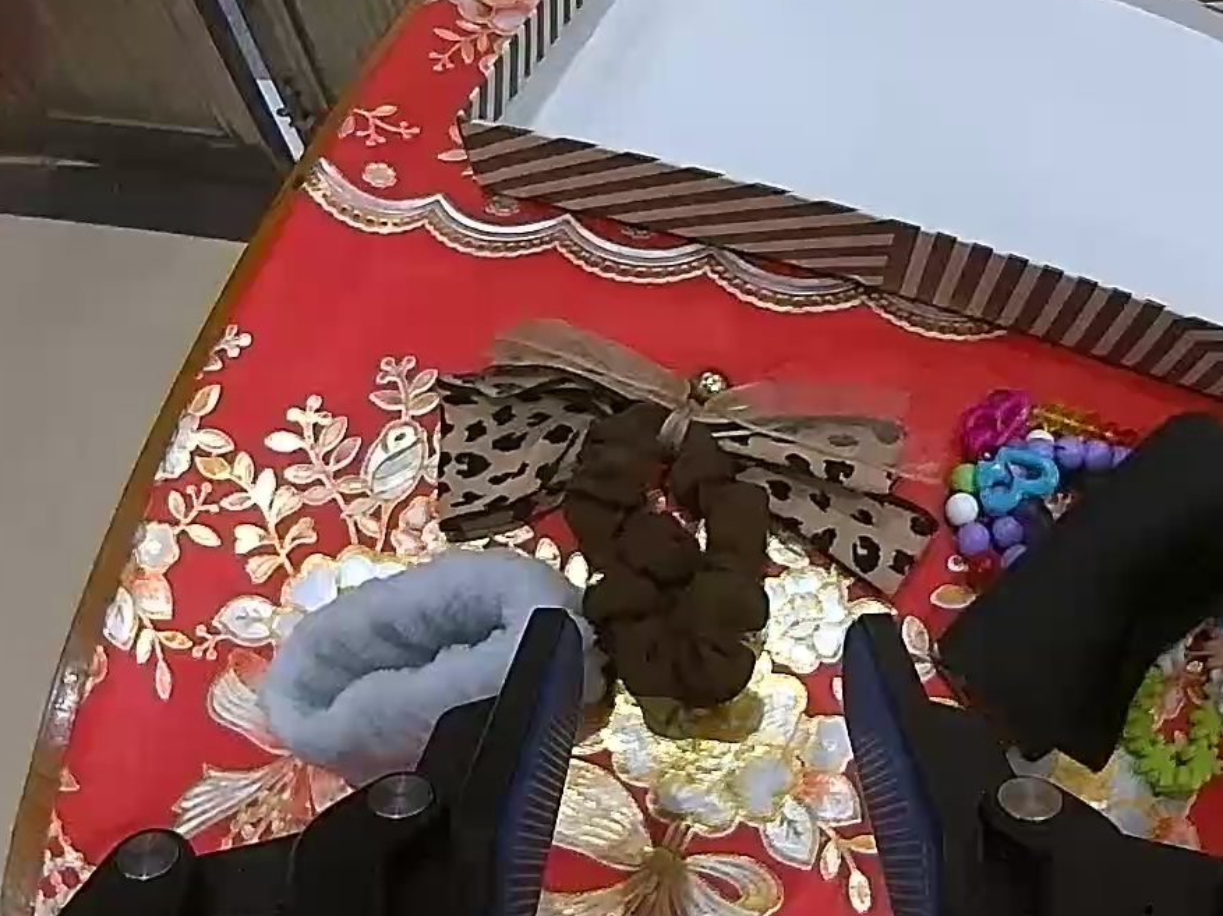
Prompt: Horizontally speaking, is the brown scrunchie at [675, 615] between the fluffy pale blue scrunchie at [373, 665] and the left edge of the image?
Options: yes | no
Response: no

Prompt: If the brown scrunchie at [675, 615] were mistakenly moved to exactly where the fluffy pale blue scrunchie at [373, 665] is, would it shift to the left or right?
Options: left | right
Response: left

